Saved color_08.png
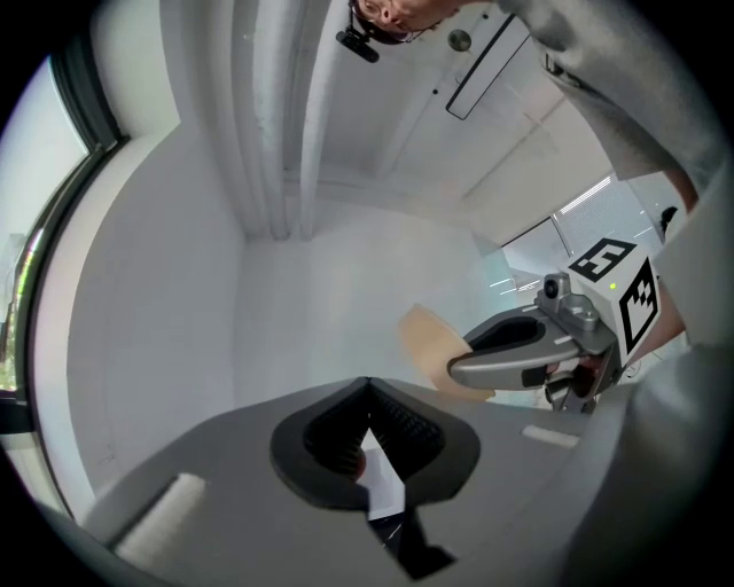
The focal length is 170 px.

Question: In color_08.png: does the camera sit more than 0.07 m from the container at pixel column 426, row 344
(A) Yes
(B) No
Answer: A

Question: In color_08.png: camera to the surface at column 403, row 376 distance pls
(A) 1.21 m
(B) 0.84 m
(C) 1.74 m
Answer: A

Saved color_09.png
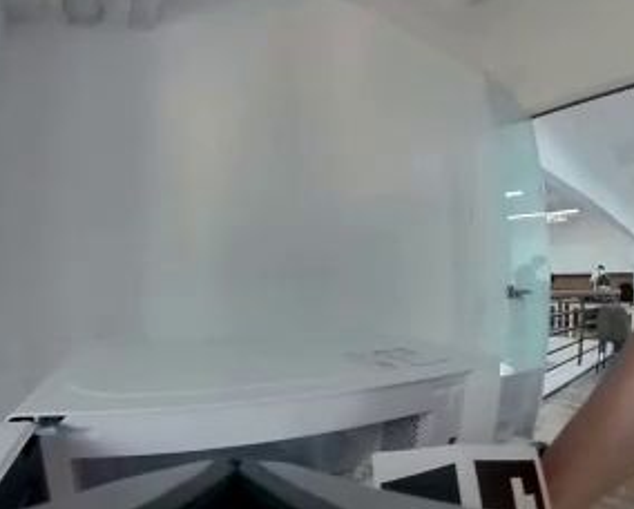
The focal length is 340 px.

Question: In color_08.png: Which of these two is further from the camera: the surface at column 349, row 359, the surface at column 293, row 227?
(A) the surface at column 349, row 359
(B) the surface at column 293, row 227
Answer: B

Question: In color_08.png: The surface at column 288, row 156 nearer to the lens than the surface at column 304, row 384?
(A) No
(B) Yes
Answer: A

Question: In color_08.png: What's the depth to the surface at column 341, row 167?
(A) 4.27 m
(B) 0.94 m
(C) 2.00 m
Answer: C

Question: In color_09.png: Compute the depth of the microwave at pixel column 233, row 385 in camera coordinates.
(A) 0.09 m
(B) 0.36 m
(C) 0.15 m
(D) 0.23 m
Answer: D

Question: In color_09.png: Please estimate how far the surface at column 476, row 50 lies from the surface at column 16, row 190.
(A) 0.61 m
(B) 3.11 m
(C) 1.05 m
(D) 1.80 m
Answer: B

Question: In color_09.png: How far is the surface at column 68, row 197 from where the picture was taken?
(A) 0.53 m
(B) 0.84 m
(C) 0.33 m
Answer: B

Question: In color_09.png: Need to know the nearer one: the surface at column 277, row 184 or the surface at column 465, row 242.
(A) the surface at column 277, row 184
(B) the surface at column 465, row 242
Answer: A

